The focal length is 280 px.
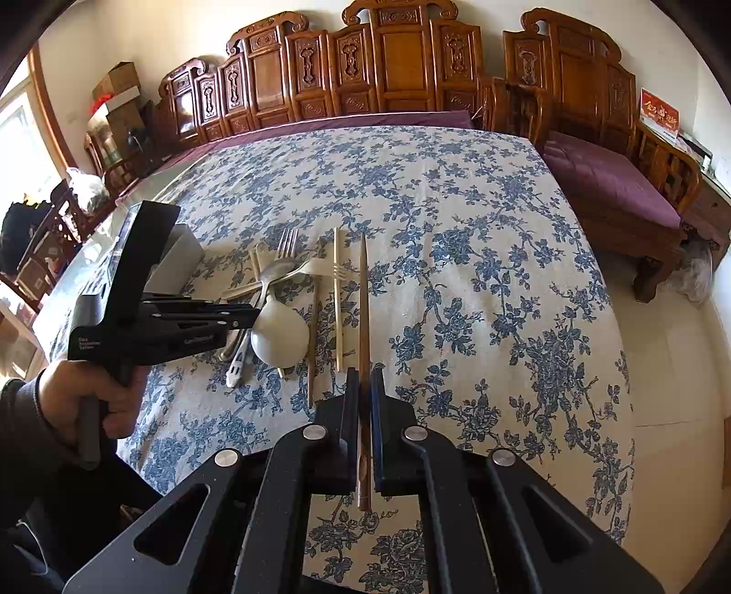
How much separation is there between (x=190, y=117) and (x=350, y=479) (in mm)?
2105

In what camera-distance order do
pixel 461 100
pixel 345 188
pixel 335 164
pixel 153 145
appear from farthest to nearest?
pixel 153 145, pixel 461 100, pixel 335 164, pixel 345 188

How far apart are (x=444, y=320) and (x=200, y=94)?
1957 millimetres

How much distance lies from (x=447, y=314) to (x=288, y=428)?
17.2 cm

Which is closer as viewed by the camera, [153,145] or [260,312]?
[260,312]

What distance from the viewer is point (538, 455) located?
0.16m

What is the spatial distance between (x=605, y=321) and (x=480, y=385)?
16.8 cm

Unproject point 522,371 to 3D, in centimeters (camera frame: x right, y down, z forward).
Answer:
(13.4, 5.3, 20.6)

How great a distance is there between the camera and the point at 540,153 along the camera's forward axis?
1.929 feet

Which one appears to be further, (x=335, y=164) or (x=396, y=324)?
(x=335, y=164)

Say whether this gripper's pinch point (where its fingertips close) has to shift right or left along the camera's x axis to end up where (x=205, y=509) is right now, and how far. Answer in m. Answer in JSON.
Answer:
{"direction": "left", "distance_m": 0.038}

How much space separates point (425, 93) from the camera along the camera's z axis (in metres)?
0.96

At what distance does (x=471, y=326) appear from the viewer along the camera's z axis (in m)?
0.24

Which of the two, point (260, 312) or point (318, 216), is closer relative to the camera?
point (260, 312)

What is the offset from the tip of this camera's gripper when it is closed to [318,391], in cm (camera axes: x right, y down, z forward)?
(-3.9, 3.2, 9.5)

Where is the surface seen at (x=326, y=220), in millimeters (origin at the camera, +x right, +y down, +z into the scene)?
(-50, -118, 366)

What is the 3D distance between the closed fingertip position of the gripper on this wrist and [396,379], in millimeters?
97

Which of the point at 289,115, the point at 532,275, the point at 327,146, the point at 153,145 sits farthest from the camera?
the point at 153,145

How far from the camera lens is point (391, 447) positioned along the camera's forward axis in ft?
0.25

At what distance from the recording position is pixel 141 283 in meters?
0.14

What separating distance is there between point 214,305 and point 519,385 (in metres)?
0.28

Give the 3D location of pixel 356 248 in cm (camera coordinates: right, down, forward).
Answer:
(-0.8, -6.9, 32.3)

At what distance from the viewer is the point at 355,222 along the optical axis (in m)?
0.35

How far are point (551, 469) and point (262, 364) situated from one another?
0.869 feet

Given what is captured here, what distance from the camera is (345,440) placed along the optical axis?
0.08 metres

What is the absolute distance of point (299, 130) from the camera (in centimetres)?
104.9

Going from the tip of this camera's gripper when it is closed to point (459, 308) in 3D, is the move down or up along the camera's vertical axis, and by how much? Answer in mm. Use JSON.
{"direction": "up", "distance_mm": 36}
